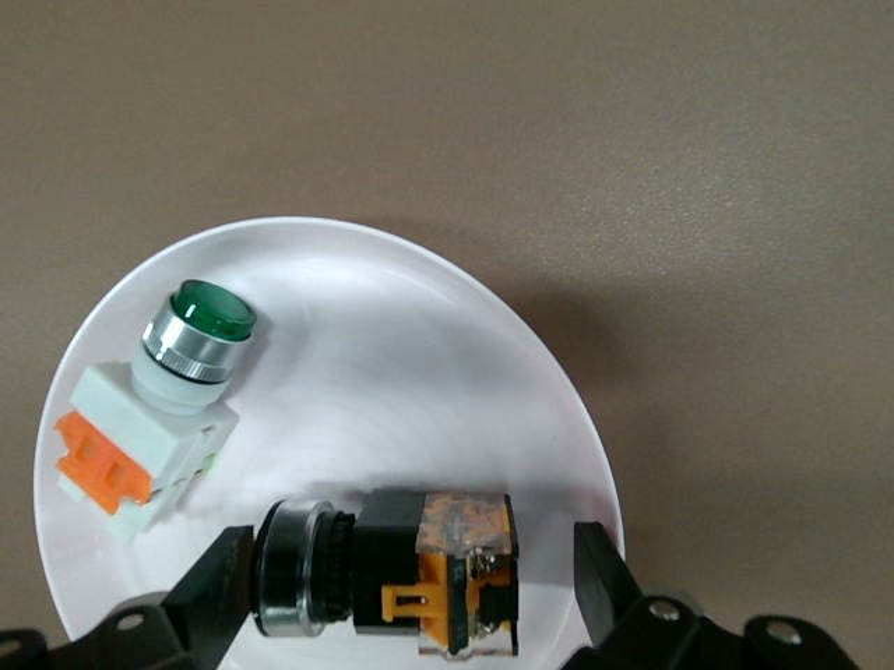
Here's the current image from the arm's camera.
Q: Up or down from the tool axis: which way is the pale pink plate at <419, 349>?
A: Up.
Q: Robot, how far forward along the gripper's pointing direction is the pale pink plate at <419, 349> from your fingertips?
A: Roughly 7 millimetres.
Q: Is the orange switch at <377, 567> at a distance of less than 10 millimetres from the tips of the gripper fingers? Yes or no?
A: no
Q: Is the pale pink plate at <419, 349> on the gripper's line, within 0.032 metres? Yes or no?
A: no
